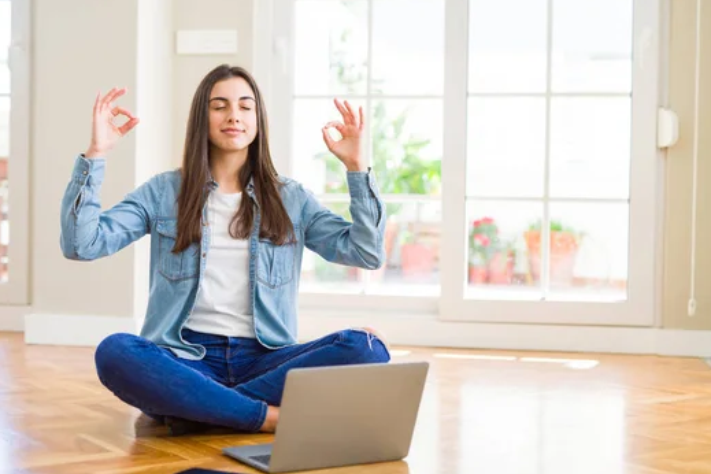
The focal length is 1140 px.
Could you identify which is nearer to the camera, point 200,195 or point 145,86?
point 200,195

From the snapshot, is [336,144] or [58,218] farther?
[58,218]

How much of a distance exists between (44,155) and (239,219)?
2.23 meters

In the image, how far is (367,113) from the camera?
5.05m

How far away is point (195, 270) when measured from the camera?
2.81 metres

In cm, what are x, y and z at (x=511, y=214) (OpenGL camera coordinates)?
(66, 10, -486)

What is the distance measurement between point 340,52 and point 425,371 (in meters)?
2.87

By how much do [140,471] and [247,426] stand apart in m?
0.40

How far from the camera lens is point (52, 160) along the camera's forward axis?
15.8 feet

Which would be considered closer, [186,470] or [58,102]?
[186,470]

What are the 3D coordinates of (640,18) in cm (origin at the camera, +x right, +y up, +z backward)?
(118, 90, -473)

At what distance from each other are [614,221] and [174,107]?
6.42ft

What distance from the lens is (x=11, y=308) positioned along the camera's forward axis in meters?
5.16

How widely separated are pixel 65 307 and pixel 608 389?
2.33 metres

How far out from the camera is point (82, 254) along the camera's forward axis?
2666 millimetres

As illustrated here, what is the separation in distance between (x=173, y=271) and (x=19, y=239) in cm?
255

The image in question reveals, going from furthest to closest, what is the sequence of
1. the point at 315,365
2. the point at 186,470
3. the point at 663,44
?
1. the point at 663,44
2. the point at 315,365
3. the point at 186,470

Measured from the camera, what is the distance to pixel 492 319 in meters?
4.83

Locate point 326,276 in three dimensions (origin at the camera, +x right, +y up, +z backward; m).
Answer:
(-0.13, -0.18, -5.12)

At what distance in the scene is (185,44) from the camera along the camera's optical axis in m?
4.97

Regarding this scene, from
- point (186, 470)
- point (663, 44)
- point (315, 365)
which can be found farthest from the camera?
point (663, 44)

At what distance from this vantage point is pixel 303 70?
5104 millimetres

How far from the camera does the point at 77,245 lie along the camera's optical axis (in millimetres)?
2642
